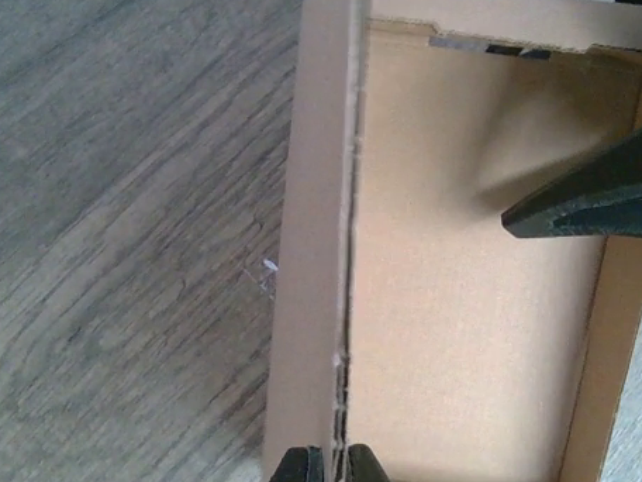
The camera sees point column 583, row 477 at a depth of 22.7 cm.
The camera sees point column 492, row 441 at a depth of 25.0 cm.
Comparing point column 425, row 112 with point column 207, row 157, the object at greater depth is point column 207, row 157.
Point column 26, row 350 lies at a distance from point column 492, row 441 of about 21.5 cm.
